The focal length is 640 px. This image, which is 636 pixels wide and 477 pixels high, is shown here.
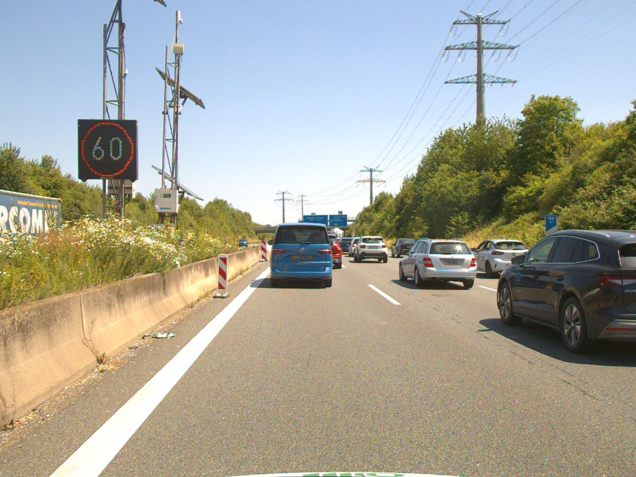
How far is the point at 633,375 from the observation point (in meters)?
7.16

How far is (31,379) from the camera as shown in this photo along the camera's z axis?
223 inches

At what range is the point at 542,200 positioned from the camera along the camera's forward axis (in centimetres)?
5019

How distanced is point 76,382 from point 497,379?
4.47 metres

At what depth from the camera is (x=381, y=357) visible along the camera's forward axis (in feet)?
26.7

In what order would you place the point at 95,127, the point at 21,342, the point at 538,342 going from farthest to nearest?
1. the point at 95,127
2. the point at 538,342
3. the point at 21,342

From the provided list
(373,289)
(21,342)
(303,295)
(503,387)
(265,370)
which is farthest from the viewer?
(373,289)

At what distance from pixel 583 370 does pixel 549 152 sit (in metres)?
54.3

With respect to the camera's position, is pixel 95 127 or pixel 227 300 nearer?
pixel 95 127

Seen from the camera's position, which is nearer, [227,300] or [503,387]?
[503,387]

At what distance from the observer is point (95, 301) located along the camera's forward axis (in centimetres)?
785

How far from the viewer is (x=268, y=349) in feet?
28.6

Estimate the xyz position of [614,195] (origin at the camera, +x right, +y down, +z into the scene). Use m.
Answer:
(15.99, -2.21, 34.59)

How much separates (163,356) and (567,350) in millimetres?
5346

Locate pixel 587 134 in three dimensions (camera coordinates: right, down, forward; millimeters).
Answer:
(23724, -8687, 56452)

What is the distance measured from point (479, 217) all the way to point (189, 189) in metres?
50.3

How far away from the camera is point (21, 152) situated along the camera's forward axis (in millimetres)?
63738

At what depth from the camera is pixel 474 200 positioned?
6915cm

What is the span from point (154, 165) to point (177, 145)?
1076 mm

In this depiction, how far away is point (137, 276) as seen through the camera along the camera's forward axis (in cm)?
1058

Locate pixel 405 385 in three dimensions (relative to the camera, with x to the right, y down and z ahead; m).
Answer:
(0.91, 1.45, 6.65)

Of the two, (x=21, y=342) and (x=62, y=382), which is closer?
(x=21, y=342)

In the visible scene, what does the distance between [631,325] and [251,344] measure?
16.0ft
